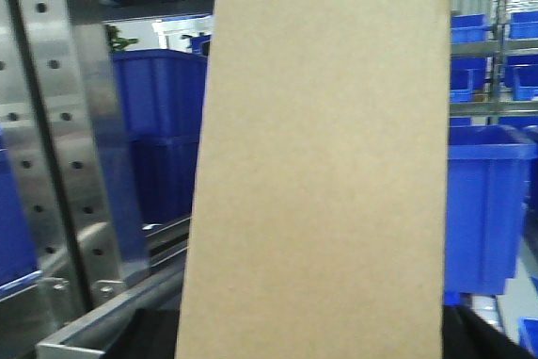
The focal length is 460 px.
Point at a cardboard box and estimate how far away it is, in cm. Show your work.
Position in the image: (318, 227)
Opposite edges: (191, 222), (444, 230)
Size in pixels = sqrt((444 - 191)^2 + (230 - 222)^2) = 253 px
Real size: about 4.7 cm
Depth = focal length * real size / size in pixels = 460 * 4.7 / 253 = 8.5 cm
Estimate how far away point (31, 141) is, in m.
0.466
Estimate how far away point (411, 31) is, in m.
0.090
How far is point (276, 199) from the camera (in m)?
0.083
